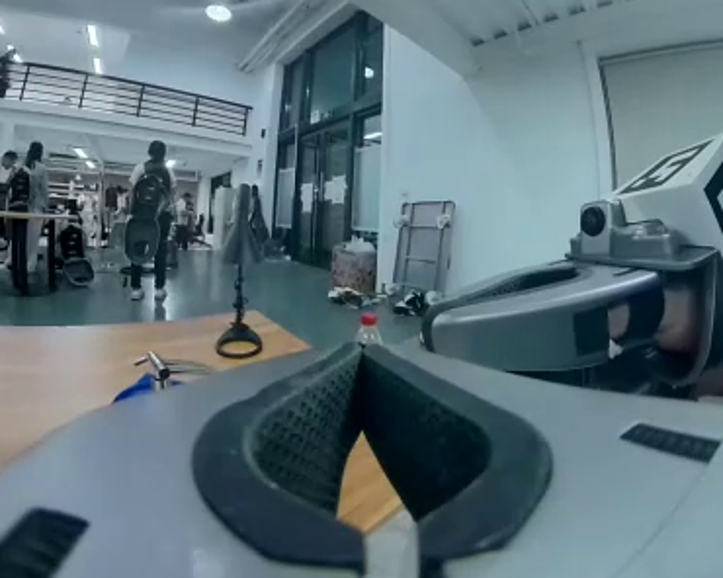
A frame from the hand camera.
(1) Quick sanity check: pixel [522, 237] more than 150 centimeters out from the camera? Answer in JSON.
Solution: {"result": true}
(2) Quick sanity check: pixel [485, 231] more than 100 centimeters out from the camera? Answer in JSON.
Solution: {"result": true}
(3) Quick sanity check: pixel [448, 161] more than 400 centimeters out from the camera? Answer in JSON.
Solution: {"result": false}
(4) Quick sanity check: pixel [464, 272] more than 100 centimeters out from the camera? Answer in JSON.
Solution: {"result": true}
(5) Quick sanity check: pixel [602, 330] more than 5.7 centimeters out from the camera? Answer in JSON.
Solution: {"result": true}
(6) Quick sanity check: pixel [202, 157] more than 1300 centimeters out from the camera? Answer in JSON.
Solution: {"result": false}
